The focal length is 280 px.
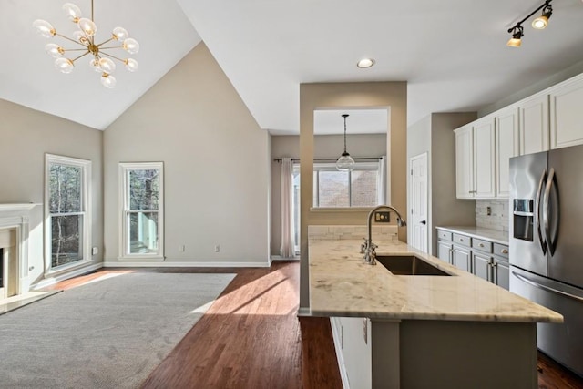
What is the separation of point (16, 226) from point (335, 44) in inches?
186

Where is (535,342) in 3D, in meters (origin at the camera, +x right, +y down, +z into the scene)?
(0.91, 0.55, 1.04)

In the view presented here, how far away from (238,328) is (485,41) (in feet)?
11.1

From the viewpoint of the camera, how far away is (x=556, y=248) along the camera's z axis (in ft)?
6.76

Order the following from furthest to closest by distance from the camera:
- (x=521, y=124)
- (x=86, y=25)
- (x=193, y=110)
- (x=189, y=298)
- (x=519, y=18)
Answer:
(x=193, y=110)
(x=189, y=298)
(x=521, y=124)
(x=86, y=25)
(x=519, y=18)

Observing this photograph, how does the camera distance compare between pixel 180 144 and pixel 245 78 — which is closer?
pixel 245 78

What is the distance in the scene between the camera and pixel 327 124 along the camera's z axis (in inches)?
197

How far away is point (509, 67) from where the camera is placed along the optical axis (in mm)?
2719

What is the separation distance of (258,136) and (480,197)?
372cm

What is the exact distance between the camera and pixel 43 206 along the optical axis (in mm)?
4227

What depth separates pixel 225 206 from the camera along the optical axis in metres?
5.38

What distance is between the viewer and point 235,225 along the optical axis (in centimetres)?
536

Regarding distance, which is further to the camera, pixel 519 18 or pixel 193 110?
pixel 193 110

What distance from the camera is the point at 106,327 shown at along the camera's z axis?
2842mm

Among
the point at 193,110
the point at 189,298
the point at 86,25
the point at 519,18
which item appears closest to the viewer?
the point at 519,18

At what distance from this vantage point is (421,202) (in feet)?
15.3

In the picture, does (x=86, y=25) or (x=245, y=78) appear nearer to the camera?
(x=86, y=25)

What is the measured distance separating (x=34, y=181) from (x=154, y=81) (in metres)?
2.56

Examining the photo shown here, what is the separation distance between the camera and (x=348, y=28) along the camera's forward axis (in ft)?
6.64

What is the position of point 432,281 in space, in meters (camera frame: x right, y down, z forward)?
(0.69, 0.42, 1.36)

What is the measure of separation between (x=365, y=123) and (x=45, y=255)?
18.4 feet

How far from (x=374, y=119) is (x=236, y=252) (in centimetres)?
350

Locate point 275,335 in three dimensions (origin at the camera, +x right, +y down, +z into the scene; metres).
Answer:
(-0.15, 1.36, 2.68)
